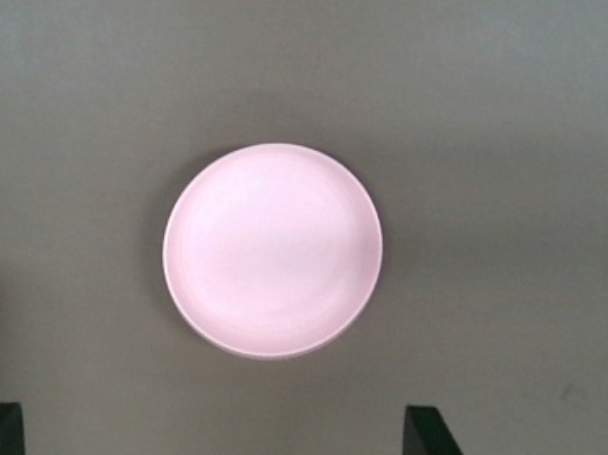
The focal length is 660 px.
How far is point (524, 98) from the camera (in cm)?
61.4
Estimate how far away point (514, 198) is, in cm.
63.0
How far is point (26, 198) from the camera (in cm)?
58.6
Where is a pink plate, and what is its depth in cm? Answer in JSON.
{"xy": [273, 246], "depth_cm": 61.2}
